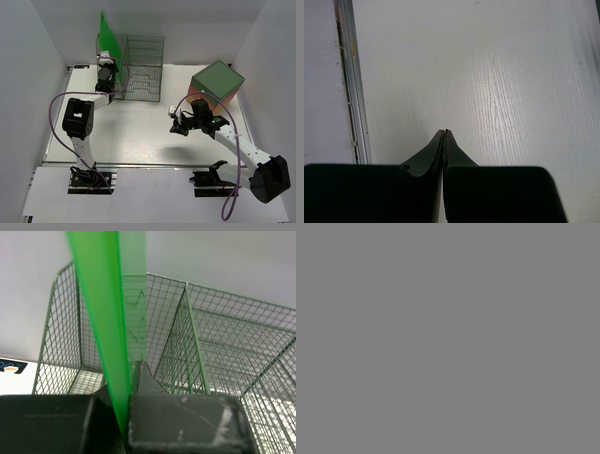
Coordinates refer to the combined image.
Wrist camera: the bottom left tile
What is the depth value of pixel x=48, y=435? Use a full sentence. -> Pixel x=48, y=435 lies at roughly 2.9 centimetres from the camera.
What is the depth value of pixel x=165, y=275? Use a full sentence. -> Pixel x=165, y=275 lies at roughly 30.2 centimetres from the camera.
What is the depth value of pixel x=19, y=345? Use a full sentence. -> Pixel x=19, y=345 lies at roughly 39.0 centimetres from the camera.
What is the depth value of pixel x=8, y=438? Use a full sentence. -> Pixel x=8, y=438 lies at roughly 2.9 centimetres from the camera.
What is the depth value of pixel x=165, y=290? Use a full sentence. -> Pixel x=165, y=290 lies at roughly 30.9 centimetres from the camera.
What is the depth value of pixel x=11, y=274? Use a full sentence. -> Pixel x=11, y=274 lies at roughly 29.7 centimetres from the camera.
